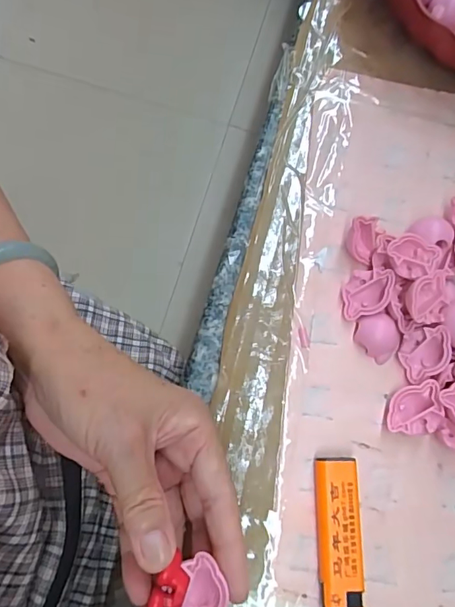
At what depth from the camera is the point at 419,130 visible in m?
0.35

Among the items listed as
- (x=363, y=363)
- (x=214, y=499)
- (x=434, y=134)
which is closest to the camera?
(x=214, y=499)

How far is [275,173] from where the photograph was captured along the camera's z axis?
1.069ft

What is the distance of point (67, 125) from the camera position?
1.41 m

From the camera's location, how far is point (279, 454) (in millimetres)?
277

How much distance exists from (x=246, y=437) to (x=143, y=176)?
1.31 meters

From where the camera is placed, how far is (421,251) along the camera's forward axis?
0.971 ft

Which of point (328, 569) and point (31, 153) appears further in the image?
point (31, 153)

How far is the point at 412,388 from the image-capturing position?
0.930 feet

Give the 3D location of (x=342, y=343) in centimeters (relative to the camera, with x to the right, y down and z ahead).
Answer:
(7.3, 2.5, 29.7)

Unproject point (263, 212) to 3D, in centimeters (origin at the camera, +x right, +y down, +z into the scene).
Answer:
(2.5, -6.3, 32.2)

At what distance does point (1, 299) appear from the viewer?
233 millimetres

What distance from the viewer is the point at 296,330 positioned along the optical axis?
0.973 feet

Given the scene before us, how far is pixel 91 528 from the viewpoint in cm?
33.3

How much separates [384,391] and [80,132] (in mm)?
1373

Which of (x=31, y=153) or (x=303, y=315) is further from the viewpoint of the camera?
(x=31, y=153)

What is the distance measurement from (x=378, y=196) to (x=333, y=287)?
72 millimetres

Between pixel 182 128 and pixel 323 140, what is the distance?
1.09 m

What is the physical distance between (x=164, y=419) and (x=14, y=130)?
148.0 centimetres

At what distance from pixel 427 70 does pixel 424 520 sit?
320 mm

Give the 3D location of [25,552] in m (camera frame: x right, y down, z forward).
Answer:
(-0.106, 0.131, 0.246)

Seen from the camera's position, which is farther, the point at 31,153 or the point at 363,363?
the point at 31,153

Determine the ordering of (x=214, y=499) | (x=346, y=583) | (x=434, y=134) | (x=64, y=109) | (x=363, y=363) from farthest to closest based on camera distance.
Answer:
1. (x=64, y=109)
2. (x=434, y=134)
3. (x=363, y=363)
4. (x=346, y=583)
5. (x=214, y=499)
